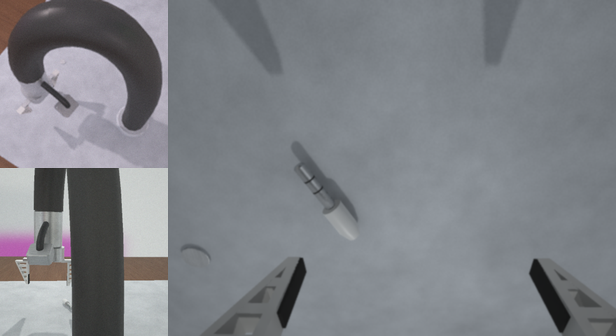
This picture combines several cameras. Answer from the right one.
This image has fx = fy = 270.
Q1. sideways move needed to align with the plug at <332, 207>? Measure in cm. Count right as positive.
A1. -4.3

Q2. fingertips to the plug at <332, 207>, forward component along the approach axis only? Measure in cm.
A2. 4.4

